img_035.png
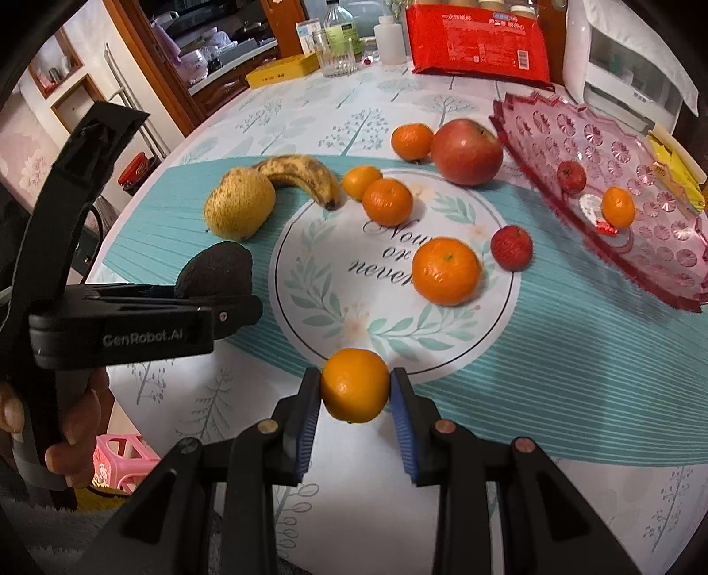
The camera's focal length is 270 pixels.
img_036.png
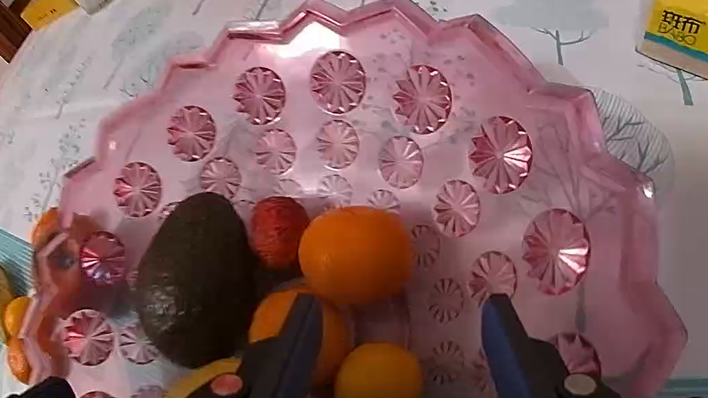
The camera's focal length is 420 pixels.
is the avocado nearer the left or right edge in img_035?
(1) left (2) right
(1)
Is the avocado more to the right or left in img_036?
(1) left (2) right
(1)
